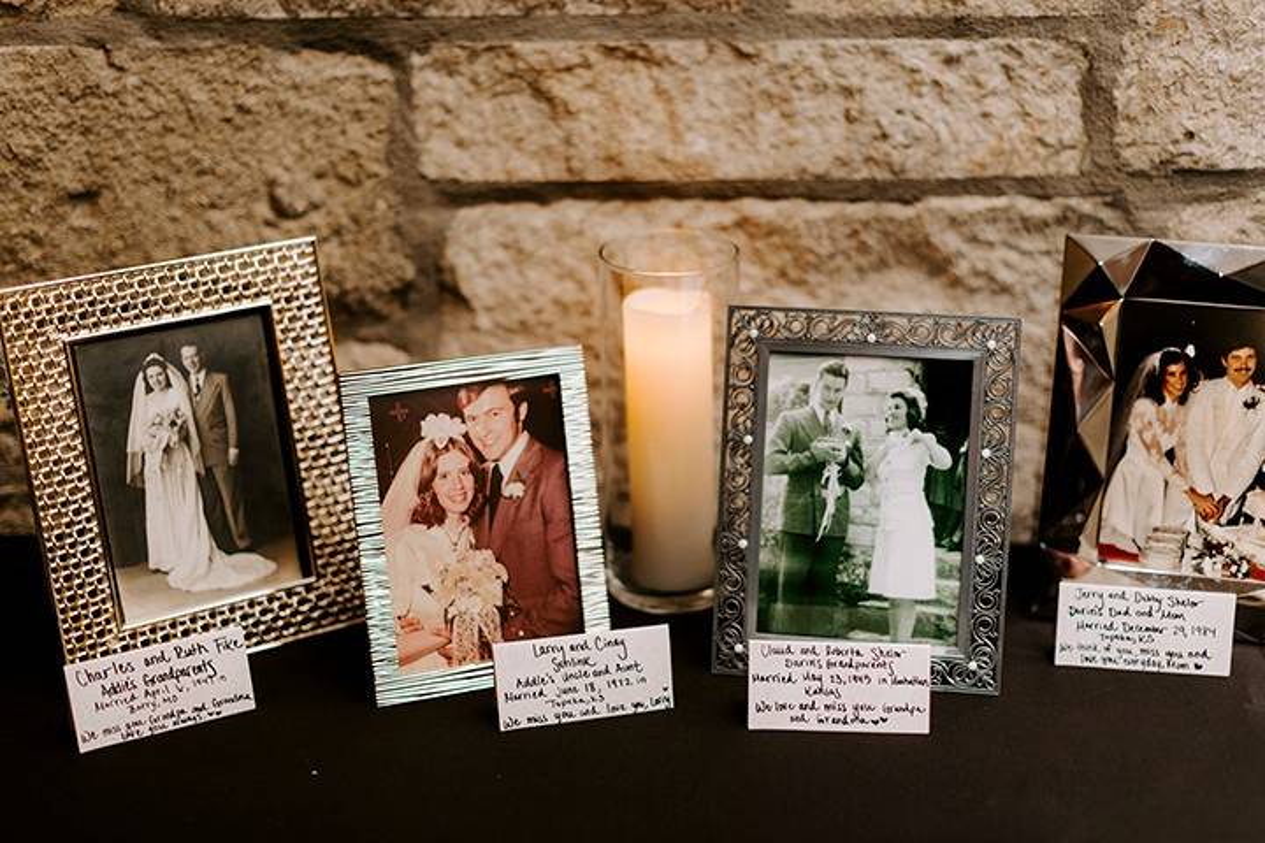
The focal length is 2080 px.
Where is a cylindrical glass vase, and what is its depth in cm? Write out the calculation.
Position in the image: (665, 413)
Edge pixels: (661, 610), (668, 230)
Span in the image = sqrt((668 - 661)^2 + (610 - 230)^2) = 380 px
Physical span ≈ 22.1 cm
Depth = focal length * physical span / span in the image = 2080 * 22.1 / 380 = 121.0 cm
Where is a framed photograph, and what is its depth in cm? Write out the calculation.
Position in the image: (868, 483)
Edge pixels: (861, 315), (872, 638)
Span in the image = sqrt((872 - 861)^2 + (638 - 315)^2) = 323 px
Physical span ≈ 17.6 cm
Depth = focal length * physical span / span in the image = 2080 * 17.6 / 323 = 113.3 cm
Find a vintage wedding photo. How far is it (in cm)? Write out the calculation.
Position in the image: (190, 464)
Edge pixels: (173, 324), (208, 605)
Span in the image = sqrt((208 - 173)^2 + (605 - 324)^2) = 283 px
Physical span ≈ 15.7 cm
Depth = focal length * physical span / span in the image = 2080 * 15.7 / 283 = 115.4 cm
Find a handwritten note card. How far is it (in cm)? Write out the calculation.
Position in the image: (159, 687)
Edge pixels: (71, 710), (248, 664)
Span in the image = sqrt((248 - 71)^2 + (710 - 664)^2) = 183 px
Physical span ≈ 9.9 cm
Depth = focal length * physical span / span in the image = 2080 * 9.9 / 183 = 112.5 cm
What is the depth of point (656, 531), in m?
1.223
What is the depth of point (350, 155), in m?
1.252
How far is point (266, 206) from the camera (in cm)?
126.0
